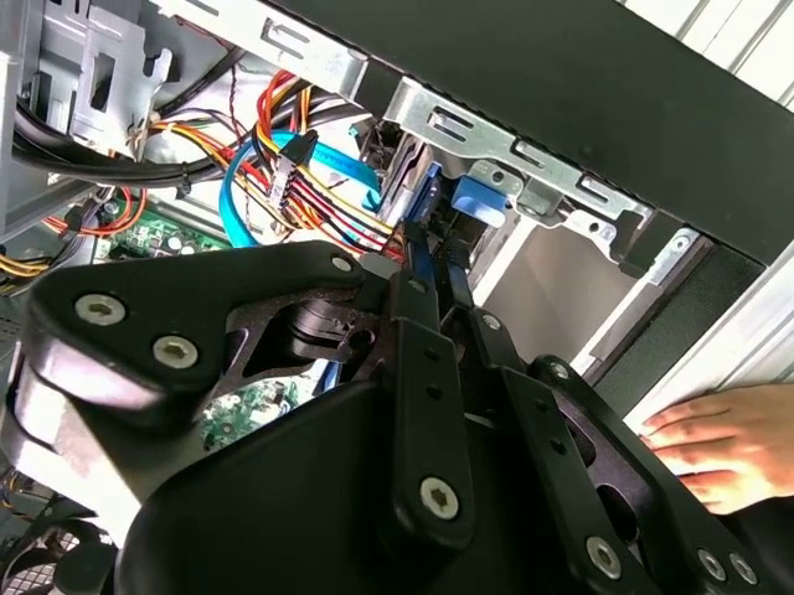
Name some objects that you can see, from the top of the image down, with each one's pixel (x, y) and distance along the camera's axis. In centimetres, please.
- silver metal bracket: [258, 27]; 12.0 cm
- silver metal bracket: [114, 93]; 22.9 cm
- black cable: [165, 110]; 28.1 cm
- black cable: [340, 112]; 21.8 cm
- silver metal bracket: [421, 112]; 12.9 cm
- blue flat cable: [349, 167]; 19.7 cm
- black cable: [115, 172]; 22.3 cm
- blue plastic latch: [472, 197]; 14.6 cm
- green circuit board: [154, 234]; 30.9 cm
- green circuit board: [231, 418]; 38.3 cm

